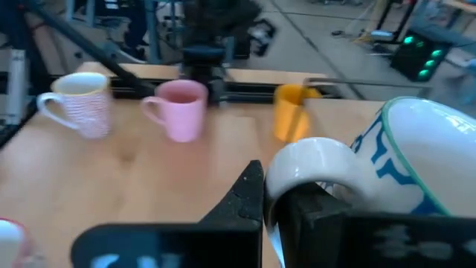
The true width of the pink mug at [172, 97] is 11.2 cm.
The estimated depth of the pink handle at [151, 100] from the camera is 44.8 cm.
